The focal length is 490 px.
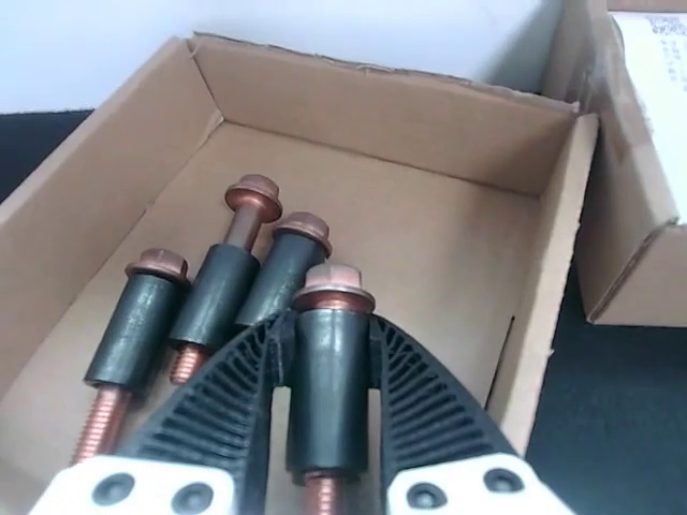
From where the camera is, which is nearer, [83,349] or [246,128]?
[83,349]

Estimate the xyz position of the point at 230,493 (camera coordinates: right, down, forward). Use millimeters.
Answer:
(-17, 37, 76)

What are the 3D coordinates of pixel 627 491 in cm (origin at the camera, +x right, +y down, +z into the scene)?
(8.7, 7.3, 14.7)

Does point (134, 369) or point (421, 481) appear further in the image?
point (134, 369)

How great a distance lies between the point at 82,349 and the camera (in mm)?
197

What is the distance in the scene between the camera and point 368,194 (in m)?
0.223

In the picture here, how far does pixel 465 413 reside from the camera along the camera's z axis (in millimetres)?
94

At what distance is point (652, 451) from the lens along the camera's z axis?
152mm

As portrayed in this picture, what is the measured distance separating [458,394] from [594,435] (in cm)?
8.9

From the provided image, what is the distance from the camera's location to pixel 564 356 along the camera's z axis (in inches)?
6.81

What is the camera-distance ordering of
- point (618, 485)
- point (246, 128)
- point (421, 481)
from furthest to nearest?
point (246, 128) → point (618, 485) → point (421, 481)

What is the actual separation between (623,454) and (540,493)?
3.82 inches

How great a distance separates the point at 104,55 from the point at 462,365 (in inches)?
9.30

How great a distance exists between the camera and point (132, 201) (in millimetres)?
223

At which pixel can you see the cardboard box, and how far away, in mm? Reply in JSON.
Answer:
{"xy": [377, 106], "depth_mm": 207}

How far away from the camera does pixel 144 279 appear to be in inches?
7.15

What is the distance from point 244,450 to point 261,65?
0.171 meters

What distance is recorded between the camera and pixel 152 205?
0.234 m
